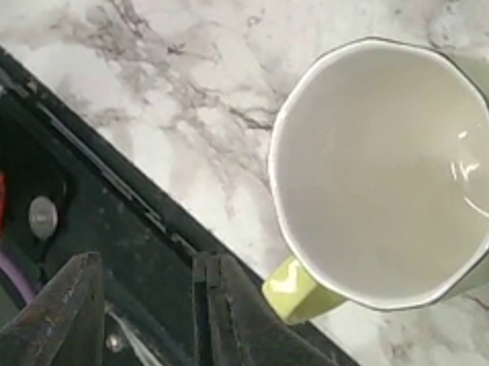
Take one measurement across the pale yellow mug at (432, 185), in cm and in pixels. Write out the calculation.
True span ≈ 7.4 cm
Edges: (427, 303), (438, 52)
Apparent span = √((438 − 427)² + (303 − 52)²) = 251 px
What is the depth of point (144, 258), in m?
0.49
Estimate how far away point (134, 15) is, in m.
0.49
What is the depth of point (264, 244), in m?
0.42
